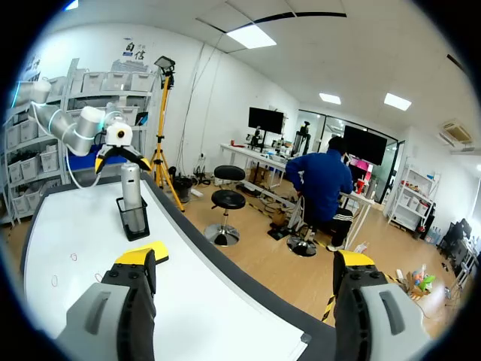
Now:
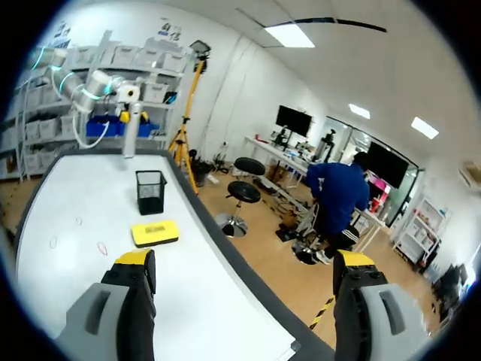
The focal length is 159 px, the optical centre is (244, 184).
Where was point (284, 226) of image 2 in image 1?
[275, 224]
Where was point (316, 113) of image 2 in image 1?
[288, 108]
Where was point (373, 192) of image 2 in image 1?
[355, 174]
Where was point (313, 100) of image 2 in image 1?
[283, 96]
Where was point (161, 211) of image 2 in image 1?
[148, 234]
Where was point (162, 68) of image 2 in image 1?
[131, 90]
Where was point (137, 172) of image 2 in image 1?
[117, 200]
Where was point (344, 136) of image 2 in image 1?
[319, 125]
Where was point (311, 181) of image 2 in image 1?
[292, 176]
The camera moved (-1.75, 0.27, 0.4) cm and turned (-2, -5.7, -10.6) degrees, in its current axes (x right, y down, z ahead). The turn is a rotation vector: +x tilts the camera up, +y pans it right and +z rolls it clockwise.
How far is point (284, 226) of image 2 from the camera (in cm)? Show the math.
Match in image 1: (275, 224)
Lens distortion: small
Without the rotation = (275, 224) rotated by (2, 5.7, 10.6) degrees = (284, 226)
Parallax in x = 284 - 284 = 0 px, too small to triangulate
Estimated depth ≈ 194.4 cm
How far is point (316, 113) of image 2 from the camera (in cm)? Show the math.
Match in image 1: (288, 108)
Lens distortion: too large to triangulate
Estimated depth ≈ 449.8 cm
